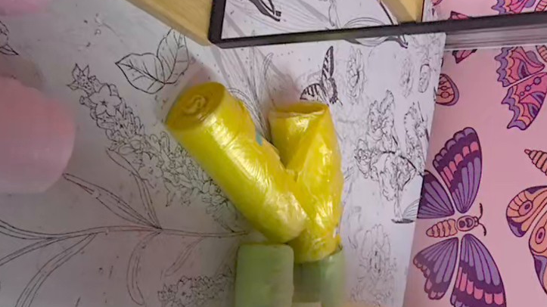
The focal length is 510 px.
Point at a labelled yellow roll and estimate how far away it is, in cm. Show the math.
Location: (300, 126)
Edges: (298, 102), (326, 256)
Size in the image = √((326 - 298)² + (256 - 102)²) = 157 px
Physical size ≈ 14.0 cm
Distance from the camera = focal length · physical size / size in the image = 510 · 14.0 / 157 = 45.5 cm
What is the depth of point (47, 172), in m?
0.258
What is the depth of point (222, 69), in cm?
41.9
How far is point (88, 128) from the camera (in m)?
0.315
